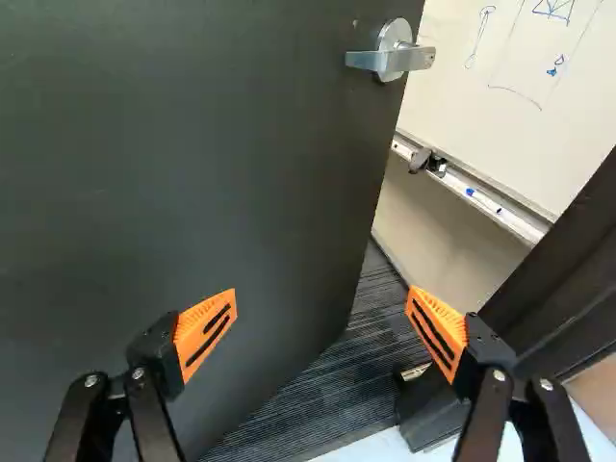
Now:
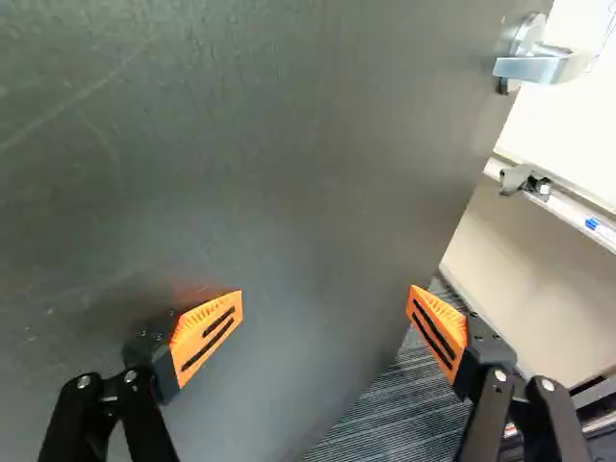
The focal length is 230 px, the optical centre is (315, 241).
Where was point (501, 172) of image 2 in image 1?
[412, 155]
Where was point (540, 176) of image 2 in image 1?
[439, 157]
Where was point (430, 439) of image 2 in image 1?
[360, 384]
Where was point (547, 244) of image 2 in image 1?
[455, 217]
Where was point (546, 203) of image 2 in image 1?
[441, 179]
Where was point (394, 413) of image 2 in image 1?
[332, 364]
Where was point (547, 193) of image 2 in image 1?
[443, 171]
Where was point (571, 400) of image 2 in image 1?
on the gripper
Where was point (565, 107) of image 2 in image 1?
[454, 99]
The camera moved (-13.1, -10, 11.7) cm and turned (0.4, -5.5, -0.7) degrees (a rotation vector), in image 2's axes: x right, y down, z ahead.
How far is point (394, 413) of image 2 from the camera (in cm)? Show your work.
In image 1: (332, 364)
Lens distortion: small
Without the rotation = (332, 364) rotated by (-0.4, 5.5, 0.7) degrees = (353, 368)
Parallax in y = 368 - 413 = -45 px
Pixels from centre = 368 - 241 = 127 px
Depth = (focal length * move down - pixels from centre * move ahead) / parallax = (230 * (-10) - 127 * 11.7) / (-45) = (-2300 - 1485.9) / (-45) = -3785.9 / (-45) = 84.1 cm
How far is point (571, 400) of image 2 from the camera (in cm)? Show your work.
In image 1: it moves with the camera, so can't triangulate
Depth by eye: about 9.0 cm
